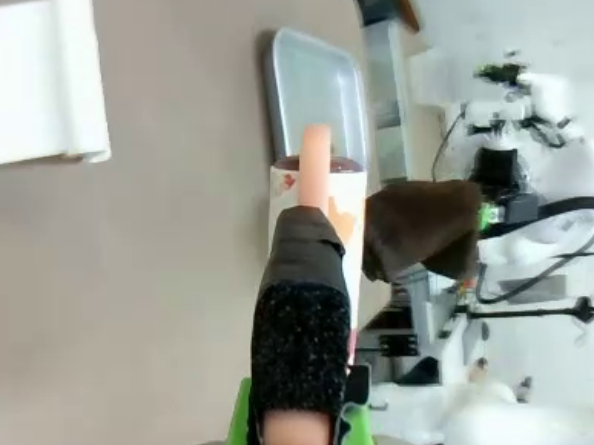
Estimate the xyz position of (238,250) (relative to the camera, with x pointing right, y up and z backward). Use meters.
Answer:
(-0.065, -0.032, -0.617)

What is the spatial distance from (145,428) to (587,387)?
12.470ft

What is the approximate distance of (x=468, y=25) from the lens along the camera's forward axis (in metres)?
3.58

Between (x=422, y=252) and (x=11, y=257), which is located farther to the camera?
(x=422, y=252)

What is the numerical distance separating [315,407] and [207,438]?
48.3cm

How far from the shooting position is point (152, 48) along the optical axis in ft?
1.64

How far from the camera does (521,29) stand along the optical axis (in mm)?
3407

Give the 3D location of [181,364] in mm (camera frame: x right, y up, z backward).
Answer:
(-109, -136, -514)

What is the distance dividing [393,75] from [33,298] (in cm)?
190.4

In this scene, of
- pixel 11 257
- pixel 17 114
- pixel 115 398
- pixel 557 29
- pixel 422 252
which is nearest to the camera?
pixel 17 114

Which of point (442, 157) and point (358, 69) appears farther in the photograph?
point (442, 157)

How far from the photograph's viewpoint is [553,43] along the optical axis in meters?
3.32

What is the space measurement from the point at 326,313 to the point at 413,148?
210.0 cm

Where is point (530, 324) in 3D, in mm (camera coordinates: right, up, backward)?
(1607, -689, -3561)

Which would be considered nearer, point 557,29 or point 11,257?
point 11,257

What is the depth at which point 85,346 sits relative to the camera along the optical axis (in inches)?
15.98

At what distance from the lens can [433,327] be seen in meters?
2.16

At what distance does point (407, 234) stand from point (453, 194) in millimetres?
67

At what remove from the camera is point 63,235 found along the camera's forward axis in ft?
1.30

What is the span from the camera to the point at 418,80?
86.11 inches

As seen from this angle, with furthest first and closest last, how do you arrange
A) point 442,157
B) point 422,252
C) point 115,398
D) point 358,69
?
point 442,157 > point 358,69 > point 422,252 > point 115,398

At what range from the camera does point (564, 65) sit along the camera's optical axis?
3311 mm

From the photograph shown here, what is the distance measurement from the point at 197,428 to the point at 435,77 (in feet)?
6.54
